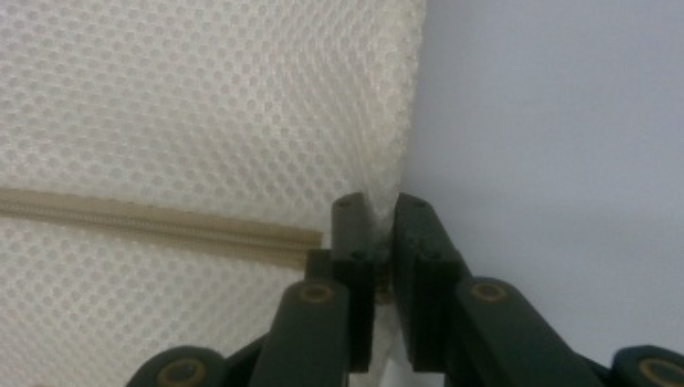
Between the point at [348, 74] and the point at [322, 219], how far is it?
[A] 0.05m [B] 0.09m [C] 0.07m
[A] 0.05m
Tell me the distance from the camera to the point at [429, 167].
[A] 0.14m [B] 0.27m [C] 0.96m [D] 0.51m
[A] 0.14m
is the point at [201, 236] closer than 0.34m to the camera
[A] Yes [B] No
[A] Yes
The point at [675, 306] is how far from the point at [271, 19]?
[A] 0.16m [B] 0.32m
[A] 0.16m
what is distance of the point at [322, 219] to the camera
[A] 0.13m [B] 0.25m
[A] 0.13m
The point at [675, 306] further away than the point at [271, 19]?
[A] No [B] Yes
[B] Yes
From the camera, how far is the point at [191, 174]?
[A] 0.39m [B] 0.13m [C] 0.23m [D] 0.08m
[B] 0.13m
